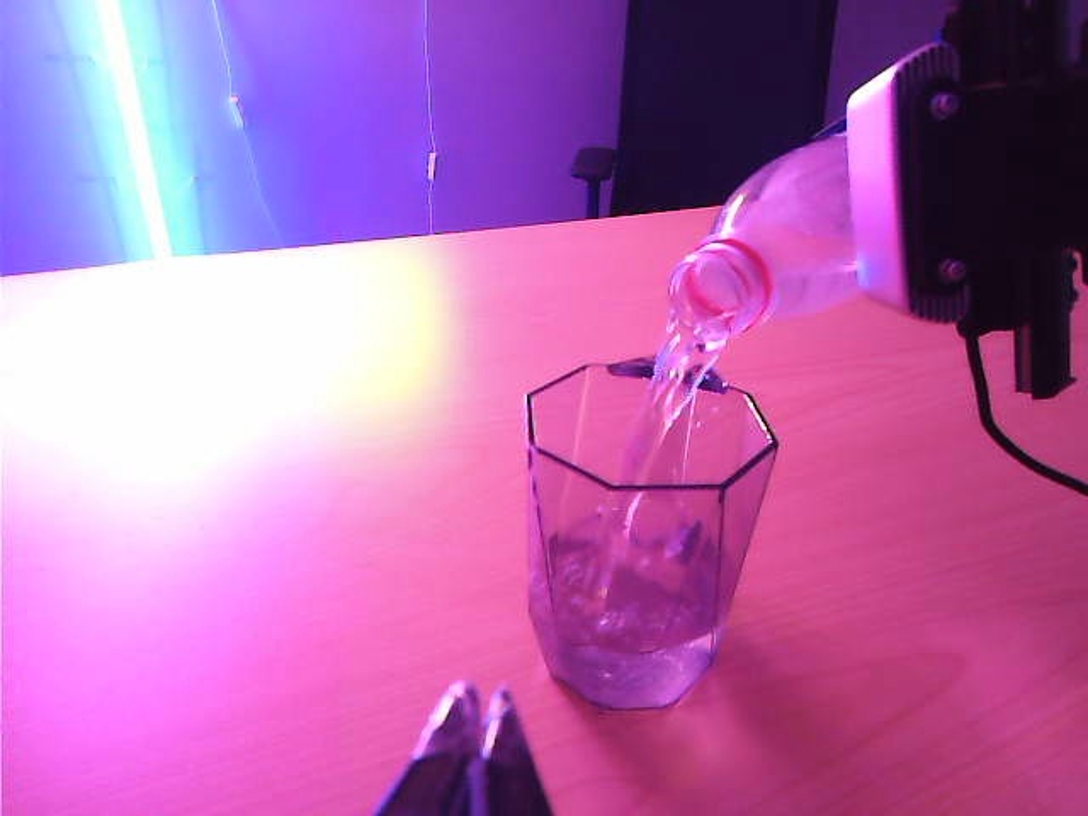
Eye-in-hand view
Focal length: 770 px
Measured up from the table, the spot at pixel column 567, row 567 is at six centimetres.
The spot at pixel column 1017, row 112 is twenty centimetres above the table.
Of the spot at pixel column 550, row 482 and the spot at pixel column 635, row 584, the spot at pixel column 550, row 482 is higher.
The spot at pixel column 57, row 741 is zero centimetres above the table.
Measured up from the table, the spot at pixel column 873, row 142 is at eighteen centimetres.
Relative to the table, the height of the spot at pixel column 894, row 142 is nineteen centimetres.
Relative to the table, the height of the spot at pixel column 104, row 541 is zero centimetres.
